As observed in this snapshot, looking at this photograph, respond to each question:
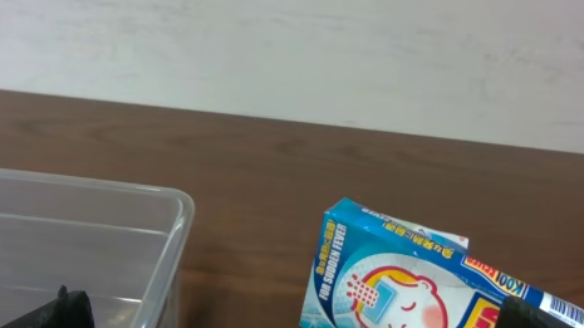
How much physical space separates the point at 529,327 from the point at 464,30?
22.07 inches

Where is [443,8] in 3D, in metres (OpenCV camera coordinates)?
(0.203, -0.208, 0.549)

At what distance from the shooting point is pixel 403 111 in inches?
24.31

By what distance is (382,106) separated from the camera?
61.4 centimetres

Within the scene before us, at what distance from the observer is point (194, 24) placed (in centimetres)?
56.3

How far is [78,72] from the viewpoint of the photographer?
59.7 centimetres

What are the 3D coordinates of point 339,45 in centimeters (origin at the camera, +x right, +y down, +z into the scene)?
(6.7, -16.4, 57.4)

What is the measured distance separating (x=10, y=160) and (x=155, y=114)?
193mm

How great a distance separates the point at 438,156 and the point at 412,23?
0.609 ft

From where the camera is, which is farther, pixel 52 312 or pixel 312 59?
pixel 312 59

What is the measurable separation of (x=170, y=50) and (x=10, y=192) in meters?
0.368

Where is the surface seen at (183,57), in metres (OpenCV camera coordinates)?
(-0.153, -0.151, 0.583)

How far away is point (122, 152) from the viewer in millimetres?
480

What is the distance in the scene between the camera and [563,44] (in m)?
0.569

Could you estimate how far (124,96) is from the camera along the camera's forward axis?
0.612m

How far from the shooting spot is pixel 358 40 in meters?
0.570

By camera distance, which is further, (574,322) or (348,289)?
(348,289)

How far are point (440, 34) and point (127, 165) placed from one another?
1.449 ft

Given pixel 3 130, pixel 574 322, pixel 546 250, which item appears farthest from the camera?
pixel 3 130

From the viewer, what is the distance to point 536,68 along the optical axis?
0.585 m

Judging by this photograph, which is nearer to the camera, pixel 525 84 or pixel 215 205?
pixel 215 205

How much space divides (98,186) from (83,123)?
325 mm

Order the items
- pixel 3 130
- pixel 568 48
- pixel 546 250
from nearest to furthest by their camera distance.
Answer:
pixel 546 250
pixel 3 130
pixel 568 48
